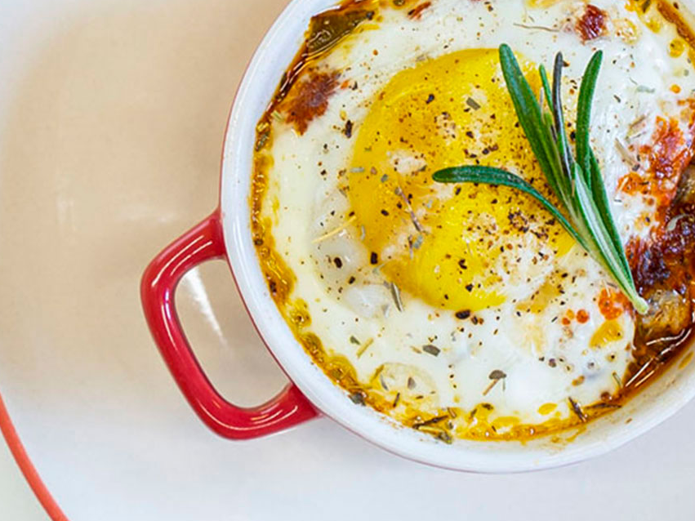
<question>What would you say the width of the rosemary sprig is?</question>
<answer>2.7 cm</answer>
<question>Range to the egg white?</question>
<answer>26.4 cm</answer>
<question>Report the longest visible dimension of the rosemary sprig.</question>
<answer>5.3 cm</answer>
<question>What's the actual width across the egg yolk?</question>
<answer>4.5 cm</answer>
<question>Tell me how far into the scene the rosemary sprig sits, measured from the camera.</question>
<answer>25.2 cm</answer>
